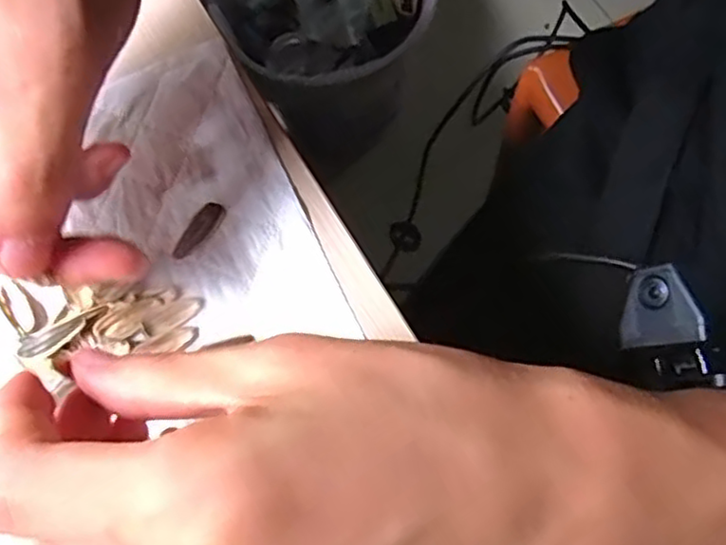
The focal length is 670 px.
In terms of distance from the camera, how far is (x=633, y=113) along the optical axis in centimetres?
38.5

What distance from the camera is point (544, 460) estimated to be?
5.92 inches

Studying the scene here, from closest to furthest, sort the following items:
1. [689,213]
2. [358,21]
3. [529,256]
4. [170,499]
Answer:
[170,499], [689,213], [529,256], [358,21]

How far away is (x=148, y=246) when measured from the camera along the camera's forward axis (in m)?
0.227

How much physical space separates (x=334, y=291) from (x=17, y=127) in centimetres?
10.2

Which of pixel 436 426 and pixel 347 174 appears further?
pixel 347 174

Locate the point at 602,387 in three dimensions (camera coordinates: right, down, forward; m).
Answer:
(0.060, 0.029, 0.167)

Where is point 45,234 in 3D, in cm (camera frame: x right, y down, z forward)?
(-8.0, -0.9, 17.0)

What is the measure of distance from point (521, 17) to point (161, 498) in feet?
2.747

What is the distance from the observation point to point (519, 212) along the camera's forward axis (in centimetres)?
43.6

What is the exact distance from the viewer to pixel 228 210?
22.9 centimetres

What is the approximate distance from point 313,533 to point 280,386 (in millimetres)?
35

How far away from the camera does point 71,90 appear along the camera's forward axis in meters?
0.155

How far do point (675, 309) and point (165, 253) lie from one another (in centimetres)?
17.1

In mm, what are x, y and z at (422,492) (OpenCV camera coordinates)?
(12, 45, 137)

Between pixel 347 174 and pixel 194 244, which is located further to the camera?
pixel 347 174

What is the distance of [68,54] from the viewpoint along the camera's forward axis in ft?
0.497

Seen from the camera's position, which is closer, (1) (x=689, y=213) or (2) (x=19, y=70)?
(2) (x=19, y=70)

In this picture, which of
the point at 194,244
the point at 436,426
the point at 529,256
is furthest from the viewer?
the point at 529,256

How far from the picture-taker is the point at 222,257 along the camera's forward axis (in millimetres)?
225

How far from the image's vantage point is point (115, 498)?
12.4 centimetres

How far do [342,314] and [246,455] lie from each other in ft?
0.306

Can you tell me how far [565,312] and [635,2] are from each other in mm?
594
